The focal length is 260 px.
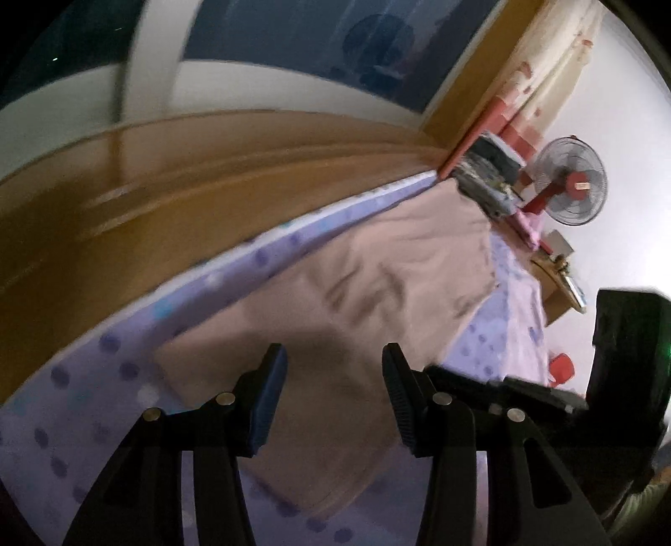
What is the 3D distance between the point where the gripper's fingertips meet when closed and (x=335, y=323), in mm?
50

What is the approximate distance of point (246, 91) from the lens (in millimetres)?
187

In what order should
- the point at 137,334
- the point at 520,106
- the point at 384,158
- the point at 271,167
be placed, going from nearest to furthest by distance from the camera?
the point at 137,334
the point at 271,167
the point at 384,158
the point at 520,106

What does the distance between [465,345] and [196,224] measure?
0.27 metres

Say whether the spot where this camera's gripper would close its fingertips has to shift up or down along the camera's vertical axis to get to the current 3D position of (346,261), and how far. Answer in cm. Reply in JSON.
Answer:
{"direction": "up", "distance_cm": 5.4}

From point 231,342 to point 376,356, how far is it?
3.98 inches

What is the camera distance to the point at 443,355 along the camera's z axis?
209mm

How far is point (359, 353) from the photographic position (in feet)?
0.58

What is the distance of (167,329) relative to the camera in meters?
0.13

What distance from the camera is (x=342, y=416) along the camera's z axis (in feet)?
0.49

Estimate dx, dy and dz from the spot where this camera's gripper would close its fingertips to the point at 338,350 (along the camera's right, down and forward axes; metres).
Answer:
(0.003, 0.010, 0.040)

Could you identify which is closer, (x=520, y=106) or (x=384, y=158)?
(x=384, y=158)

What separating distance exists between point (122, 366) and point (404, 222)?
0.32 m

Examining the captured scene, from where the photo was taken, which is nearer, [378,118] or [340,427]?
[340,427]

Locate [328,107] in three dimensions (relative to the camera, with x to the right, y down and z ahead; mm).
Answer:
(-8, -239, 292)

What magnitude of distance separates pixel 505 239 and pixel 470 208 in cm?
25.6

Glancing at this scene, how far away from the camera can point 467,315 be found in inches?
10.16

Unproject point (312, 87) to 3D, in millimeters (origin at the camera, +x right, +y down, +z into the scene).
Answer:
(-27, -236, 243)

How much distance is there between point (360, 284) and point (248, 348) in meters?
0.11

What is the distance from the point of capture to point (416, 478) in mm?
139

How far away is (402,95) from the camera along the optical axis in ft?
1.32

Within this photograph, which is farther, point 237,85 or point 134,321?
point 237,85

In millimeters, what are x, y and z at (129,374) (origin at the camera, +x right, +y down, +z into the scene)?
(-115, 51, 104)

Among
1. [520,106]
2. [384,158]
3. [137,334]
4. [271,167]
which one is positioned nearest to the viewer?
[137,334]

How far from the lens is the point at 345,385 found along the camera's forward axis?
0.522 ft

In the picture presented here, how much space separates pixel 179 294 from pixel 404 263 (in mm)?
210

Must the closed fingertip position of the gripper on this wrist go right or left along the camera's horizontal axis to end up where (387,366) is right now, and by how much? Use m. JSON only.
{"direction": "right", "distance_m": 0.022}
